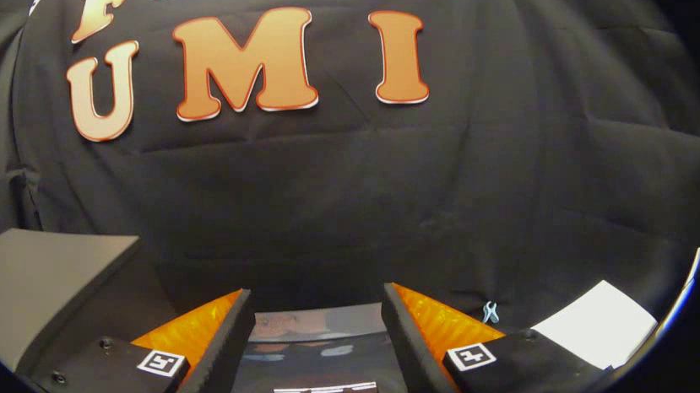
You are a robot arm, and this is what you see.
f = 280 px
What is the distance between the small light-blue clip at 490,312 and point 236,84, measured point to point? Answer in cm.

129.6 centimeters

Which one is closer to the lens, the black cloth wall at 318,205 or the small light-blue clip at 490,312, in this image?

The black cloth wall

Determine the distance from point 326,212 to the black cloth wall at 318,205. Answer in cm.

3.1 centimeters

